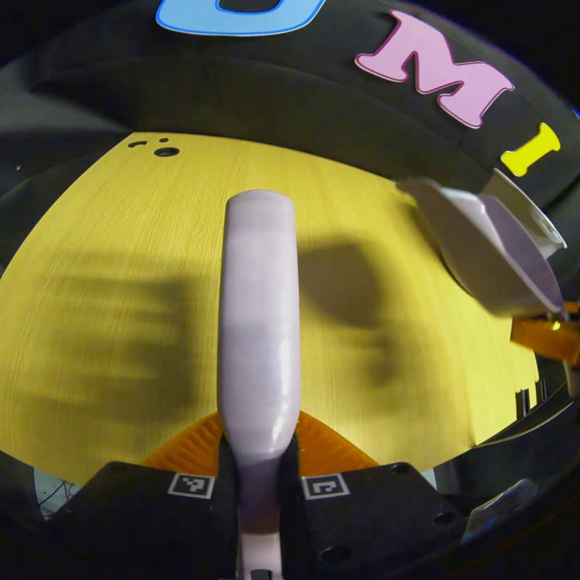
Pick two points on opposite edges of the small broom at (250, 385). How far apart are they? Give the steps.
Physical span ≈ 3.6 cm
Endpoints: (217, 385), (300, 385)
Span in the image = 300 - 217 = 83 px
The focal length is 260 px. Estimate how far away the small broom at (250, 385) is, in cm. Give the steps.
Distance from the camera = focal length × physical span / span in the image = 260 × 3.6 / 83 = 11.3 cm
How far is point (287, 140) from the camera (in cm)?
48.4
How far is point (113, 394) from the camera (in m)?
0.20
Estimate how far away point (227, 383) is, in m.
0.10
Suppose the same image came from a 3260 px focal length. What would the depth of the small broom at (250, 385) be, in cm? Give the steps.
Distance from the camera = focal length × physical span / span in the image = 3260 × 3.6 / 83 = 141.4 cm
